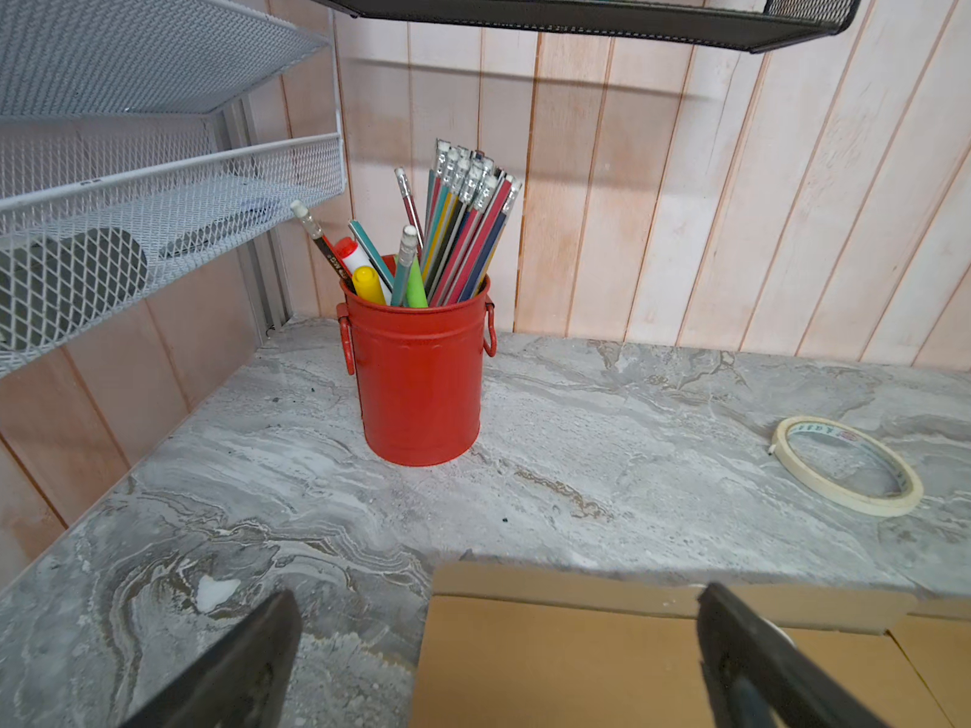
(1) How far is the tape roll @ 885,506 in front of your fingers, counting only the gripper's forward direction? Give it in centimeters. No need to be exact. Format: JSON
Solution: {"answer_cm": 14}
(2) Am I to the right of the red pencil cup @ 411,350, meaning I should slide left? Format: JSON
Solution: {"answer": true}
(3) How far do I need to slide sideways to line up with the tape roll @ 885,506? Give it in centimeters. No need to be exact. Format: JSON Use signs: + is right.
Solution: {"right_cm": 26}
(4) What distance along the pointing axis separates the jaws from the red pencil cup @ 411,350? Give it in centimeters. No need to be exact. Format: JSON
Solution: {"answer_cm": 16}
